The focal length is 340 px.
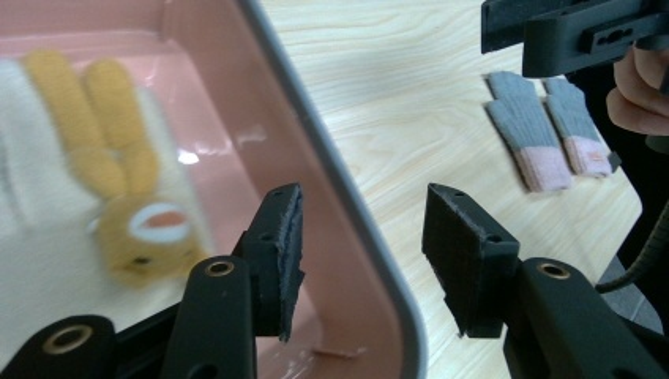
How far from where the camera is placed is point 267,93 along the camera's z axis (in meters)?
0.183

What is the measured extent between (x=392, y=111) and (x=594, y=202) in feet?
1.066

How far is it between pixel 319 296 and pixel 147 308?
9.8cm

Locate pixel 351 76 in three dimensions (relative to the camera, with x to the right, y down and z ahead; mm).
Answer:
(15, -103, 312)

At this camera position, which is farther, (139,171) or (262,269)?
(139,171)

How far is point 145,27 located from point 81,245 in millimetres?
157

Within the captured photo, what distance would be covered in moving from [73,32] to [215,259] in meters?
0.216

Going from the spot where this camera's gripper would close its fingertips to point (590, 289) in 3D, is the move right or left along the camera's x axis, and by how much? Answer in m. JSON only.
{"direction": "right", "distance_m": 0.036}

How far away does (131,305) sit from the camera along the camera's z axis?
0.138 m

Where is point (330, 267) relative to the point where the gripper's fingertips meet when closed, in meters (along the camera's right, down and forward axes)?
(-0.012, 0.036, 0.076)

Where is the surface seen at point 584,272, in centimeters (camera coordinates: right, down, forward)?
(28.4, 9.4, 38.5)

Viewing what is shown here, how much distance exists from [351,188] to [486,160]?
0.260m

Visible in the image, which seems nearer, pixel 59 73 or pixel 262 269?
pixel 262 269

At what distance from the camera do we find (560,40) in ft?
0.423

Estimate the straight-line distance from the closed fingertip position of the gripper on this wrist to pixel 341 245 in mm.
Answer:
66

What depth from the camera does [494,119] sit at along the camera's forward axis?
0.391 m

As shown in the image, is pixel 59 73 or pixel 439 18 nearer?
pixel 59 73

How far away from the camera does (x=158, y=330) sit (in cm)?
6.3

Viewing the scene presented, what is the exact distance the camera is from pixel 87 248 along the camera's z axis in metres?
0.136

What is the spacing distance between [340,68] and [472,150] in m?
0.165

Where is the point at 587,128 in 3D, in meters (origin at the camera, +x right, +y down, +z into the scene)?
(0.359, -0.086, 0.481)

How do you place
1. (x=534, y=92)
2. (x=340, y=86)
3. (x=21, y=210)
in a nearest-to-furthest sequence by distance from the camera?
(x=21, y=210) < (x=340, y=86) < (x=534, y=92)

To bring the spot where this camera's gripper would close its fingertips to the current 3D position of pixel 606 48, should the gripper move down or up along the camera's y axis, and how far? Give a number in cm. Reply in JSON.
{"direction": "up", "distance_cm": 6.3}

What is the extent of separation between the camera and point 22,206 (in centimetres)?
13.8

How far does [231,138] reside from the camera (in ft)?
0.758

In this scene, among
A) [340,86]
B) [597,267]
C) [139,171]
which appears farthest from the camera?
[597,267]

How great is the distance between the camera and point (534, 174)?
0.371 metres
